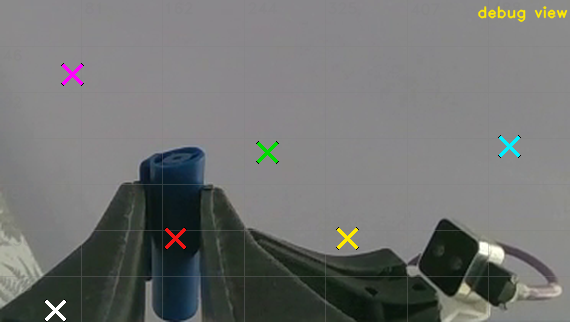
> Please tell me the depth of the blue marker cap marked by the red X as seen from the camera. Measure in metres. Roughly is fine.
about 0.14m
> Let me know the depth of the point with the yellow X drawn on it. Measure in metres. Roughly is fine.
about 0.86m
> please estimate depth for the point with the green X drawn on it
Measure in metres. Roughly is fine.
about 0.87m
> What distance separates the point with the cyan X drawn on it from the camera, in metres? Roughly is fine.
about 0.85m
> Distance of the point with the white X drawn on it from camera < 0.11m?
yes
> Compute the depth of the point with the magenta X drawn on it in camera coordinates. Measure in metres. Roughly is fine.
about 0.89m
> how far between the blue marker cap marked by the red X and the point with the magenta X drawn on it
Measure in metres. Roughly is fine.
about 0.82m
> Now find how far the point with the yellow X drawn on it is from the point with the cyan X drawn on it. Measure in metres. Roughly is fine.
about 0.23m
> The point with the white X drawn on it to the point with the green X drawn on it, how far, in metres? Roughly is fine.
about 0.80m
